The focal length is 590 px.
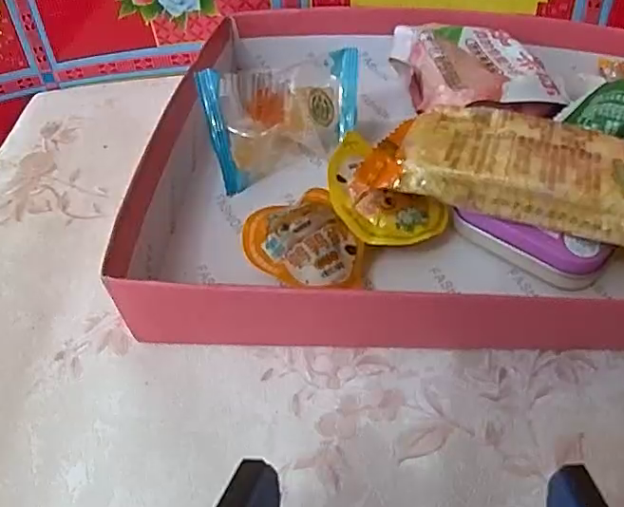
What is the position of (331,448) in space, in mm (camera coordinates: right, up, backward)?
(5, -54, -154)

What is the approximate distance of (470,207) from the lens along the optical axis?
0.575 ft

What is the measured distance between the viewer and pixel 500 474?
143 mm

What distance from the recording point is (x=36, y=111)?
0.291 m

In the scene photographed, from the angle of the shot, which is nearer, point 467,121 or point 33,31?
point 467,121

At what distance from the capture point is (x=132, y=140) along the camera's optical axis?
0.260m

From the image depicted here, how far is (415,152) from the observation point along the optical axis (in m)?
0.177

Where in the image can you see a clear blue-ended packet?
(273,118)

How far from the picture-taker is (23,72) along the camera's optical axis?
303 millimetres

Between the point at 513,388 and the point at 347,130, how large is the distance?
0.117 m

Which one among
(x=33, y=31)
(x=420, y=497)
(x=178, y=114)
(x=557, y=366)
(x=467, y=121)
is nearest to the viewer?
(x=420, y=497)

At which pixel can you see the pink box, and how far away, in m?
(491, 327), 0.157 m

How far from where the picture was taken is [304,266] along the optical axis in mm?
179

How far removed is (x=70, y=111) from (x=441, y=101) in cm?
19.1

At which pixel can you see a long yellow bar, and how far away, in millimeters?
(538, 175), 162 millimeters

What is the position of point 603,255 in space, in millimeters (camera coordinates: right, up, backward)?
(93, 1, -170)

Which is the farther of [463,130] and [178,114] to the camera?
[178,114]

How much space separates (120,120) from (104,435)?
16.5 cm

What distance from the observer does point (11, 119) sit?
32.7 cm

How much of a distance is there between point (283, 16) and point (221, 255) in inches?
5.23
